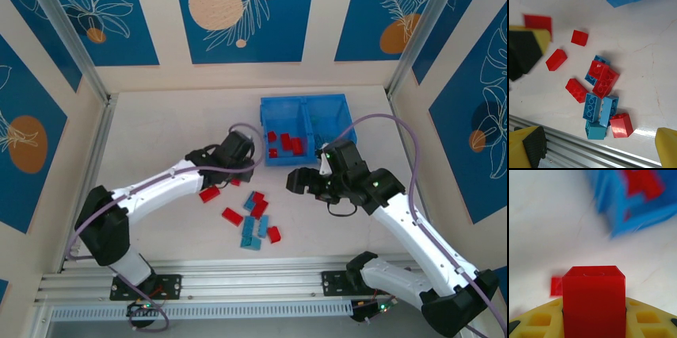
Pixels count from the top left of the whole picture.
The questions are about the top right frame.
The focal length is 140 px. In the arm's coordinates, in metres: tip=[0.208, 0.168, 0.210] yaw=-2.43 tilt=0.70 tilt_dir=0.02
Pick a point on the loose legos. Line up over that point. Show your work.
Loose legos: pixel (600, 94)
Where the gripper would land: (656, 98)
Gap right in the picture ≈ -0.113 m
Gap up in the picture ≈ 0.001 m
Picture right, in the arm's axes = (cos(yaw), sin(yaw)) = (cos(-2.43), sin(-2.43)) = (-0.757, -0.653)
Picture up, in the arm's axes = (-sin(yaw), cos(yaw)) = (0.653, -0.757)
Move = gap right × picture right + gap up × picture up = -0.113 × (-0.757, -0.653) + 0.001 × (0.653, -0.757) = (0.086, 0.073) m
Target = tip + move = (0.208, 0.168) + (0.086, 0.073) = (0.294, 0.241) m
Distance to move = √(0.086² + 0.073²) = 0.113 m
Lined up already (within 0.02 m)? 0.113 ≥ 0.02, so no
